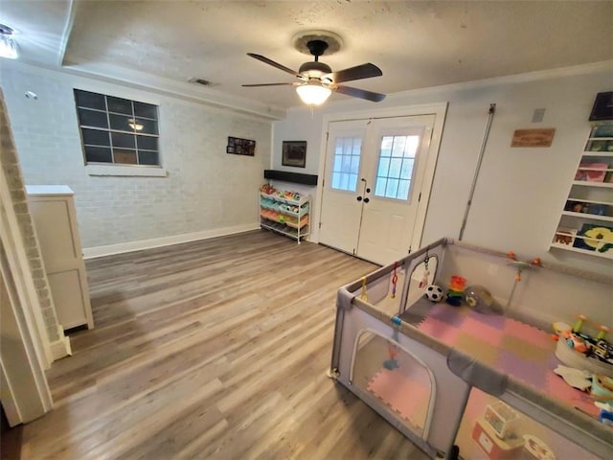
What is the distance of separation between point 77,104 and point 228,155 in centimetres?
207

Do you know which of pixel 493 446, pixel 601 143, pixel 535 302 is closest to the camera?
pixel 493 446

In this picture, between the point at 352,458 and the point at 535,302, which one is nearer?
the point at 352,458

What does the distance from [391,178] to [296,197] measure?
1.77 metres

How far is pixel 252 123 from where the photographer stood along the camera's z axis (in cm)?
467

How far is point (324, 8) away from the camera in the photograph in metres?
1.52

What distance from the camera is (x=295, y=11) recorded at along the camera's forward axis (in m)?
1.58

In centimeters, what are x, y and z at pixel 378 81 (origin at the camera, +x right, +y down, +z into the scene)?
(85, -174, 281)

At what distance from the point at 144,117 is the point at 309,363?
160 inches

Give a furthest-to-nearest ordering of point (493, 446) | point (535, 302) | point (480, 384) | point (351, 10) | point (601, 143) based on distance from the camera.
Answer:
point (535, 302) → point (601, 143) → point (351, 10) → point (493, 446) → point (480, 384)

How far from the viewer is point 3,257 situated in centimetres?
120

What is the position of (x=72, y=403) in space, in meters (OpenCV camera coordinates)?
(-1.44, 1.07, 1.46)

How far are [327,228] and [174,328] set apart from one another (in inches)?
114

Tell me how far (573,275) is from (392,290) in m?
1.75

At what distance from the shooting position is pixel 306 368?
1.83 meters

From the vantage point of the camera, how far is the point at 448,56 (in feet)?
6.77

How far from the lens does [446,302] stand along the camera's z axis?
283 centimetres

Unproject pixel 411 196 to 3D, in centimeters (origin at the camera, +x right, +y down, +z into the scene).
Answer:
(145, -46, 328)

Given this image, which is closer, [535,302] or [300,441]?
[300,441]

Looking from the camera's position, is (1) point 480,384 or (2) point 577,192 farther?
(2) point 577,192

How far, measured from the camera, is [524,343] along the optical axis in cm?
224

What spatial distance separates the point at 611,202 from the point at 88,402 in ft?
13.9

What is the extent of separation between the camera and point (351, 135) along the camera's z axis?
3.80 m
